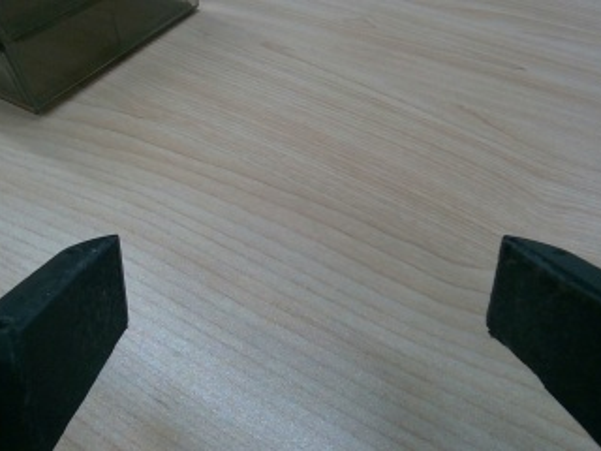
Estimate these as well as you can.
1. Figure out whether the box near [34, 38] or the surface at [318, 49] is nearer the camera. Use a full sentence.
In the comparison between the surface at [318, 49] and the box near [34, 38], the closer to the camera is the box near [34, 38].
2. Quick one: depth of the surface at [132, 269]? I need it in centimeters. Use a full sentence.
The surface at [132, 269] sits 14.2 cm from the camera.
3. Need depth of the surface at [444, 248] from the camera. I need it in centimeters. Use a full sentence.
In camera coordinates, the surface at [444, 248] has a depth of 16.0 cm.
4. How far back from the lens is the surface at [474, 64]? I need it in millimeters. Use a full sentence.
The surface at [474, 64] lies at roughly 245 mm from the camera.
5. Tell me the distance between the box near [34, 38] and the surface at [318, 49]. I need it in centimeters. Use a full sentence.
A string stretched from the box near [34, 38] to the surface at [318, 49] would measure 14.8 cm.
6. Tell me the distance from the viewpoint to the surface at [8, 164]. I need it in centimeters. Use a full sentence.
The distance from the camera to the surface at [8, 164] is 16.7 cm.
